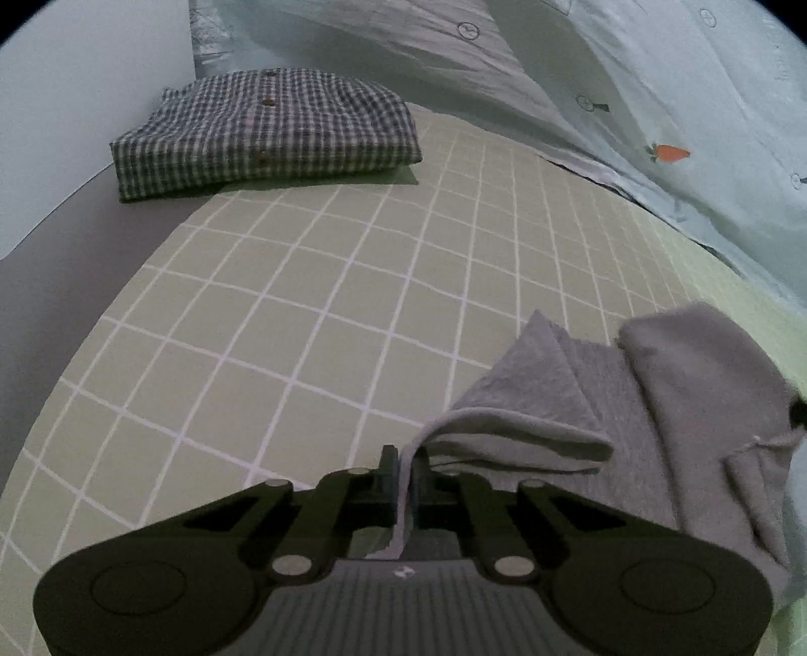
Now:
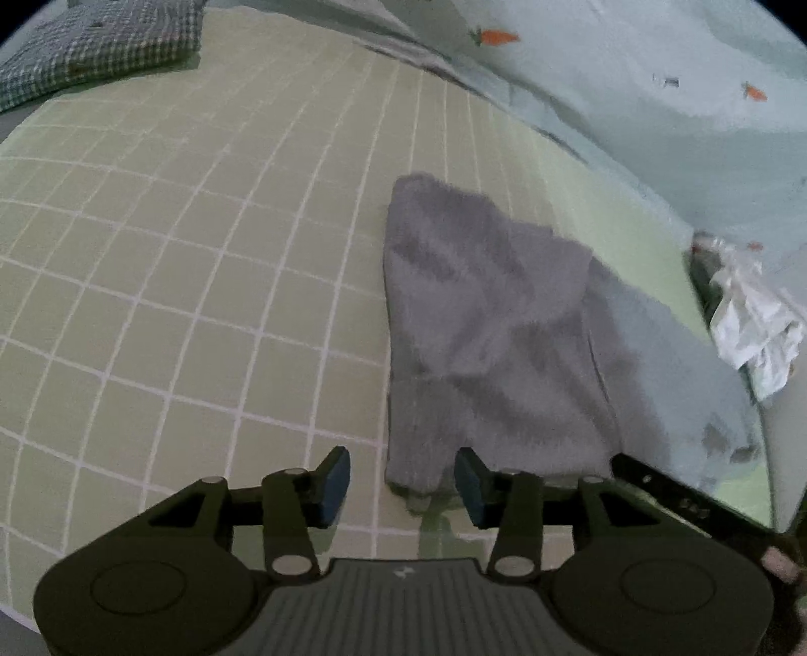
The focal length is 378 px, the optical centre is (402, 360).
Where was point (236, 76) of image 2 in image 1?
[463, 199]
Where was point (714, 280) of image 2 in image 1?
out of view
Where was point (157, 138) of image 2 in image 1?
[420, 282]
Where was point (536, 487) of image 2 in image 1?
on the gripper
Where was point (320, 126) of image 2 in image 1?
[578, 277]
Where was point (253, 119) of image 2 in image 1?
[517, 265]
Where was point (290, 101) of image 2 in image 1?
[536, 240]
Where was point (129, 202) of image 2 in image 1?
[428, 384]
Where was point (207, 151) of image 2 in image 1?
[493, 311]
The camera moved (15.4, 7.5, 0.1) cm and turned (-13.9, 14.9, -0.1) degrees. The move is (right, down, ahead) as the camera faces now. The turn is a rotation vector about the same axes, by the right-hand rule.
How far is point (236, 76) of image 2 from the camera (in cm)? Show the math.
Match in image 1: (463, 199)
Lens distortion: too large to triangulate
Estimated depth ≈ 28.8 cm
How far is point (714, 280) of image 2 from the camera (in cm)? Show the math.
Match in image 1: out of view, so can't triangulate
Estimated depth ≈ 58.2 cm
